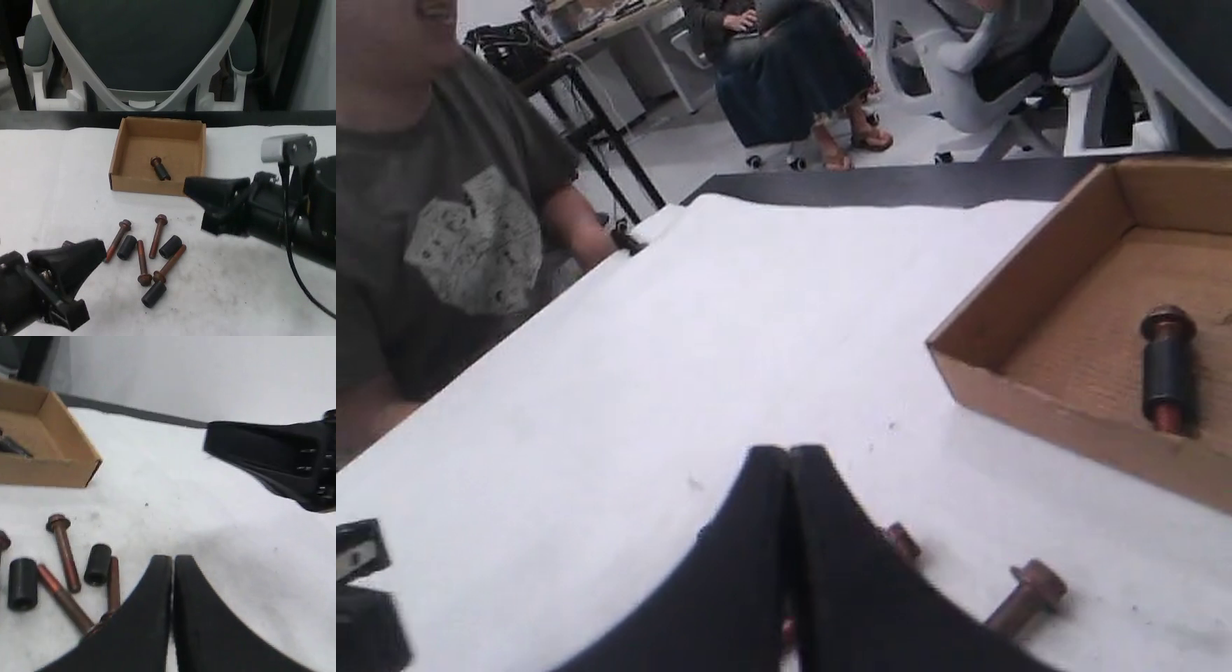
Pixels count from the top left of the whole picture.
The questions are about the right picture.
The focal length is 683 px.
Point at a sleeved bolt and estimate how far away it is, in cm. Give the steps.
Location: (1165, 366)
Edges: (1143, 370), (1193, 370)
Size in the image = 1193 - 1143 = 50 px
True size ≈ 1.9 cm
Depth = focal length · true size / size in the image = 683 · 1.9 / 50 = 26.0 cm
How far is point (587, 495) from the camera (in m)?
0.418
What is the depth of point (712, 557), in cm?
8.1
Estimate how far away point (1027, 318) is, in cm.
34.9
